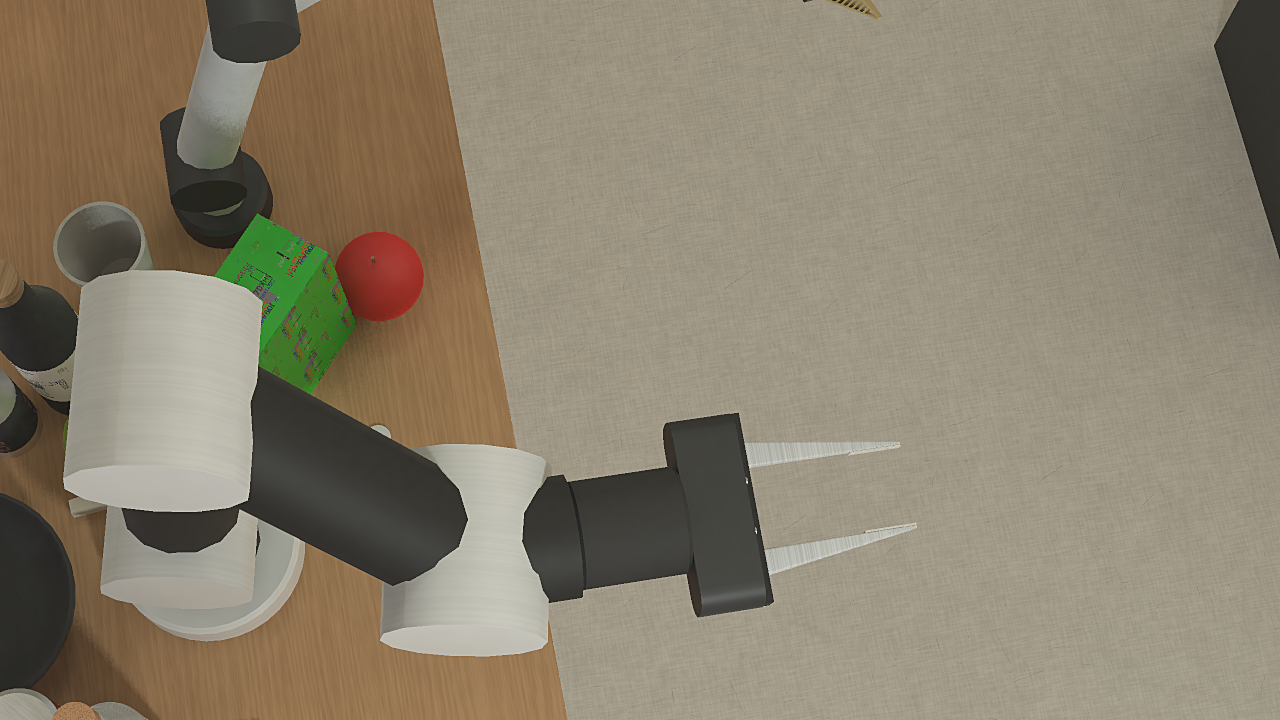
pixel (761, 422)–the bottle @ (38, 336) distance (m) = 1.26
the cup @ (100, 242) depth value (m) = 1.74
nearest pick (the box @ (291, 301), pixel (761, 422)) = box @ (291, 301)
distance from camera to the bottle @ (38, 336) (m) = 1.58
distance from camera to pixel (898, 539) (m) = 2.65
